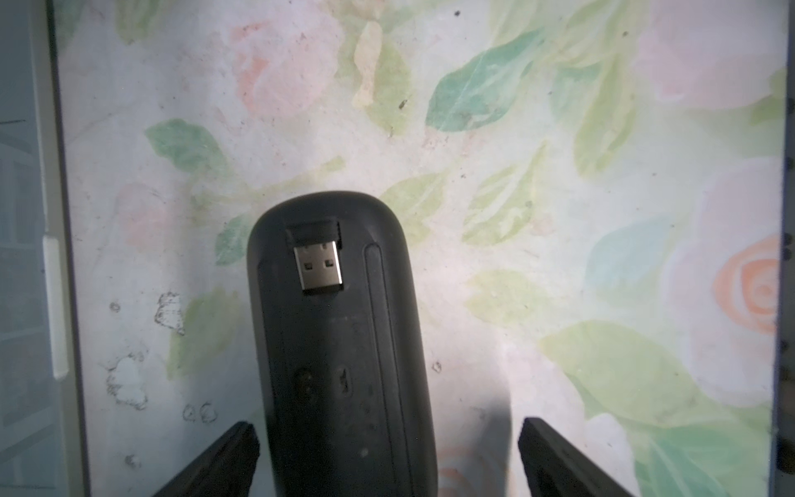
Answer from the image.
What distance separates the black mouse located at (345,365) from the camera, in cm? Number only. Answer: 8.1
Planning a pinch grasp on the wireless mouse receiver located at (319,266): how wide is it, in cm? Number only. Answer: 1.2
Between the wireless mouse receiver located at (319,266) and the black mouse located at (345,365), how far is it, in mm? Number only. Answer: 28
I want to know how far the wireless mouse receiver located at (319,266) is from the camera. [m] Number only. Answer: 0.081
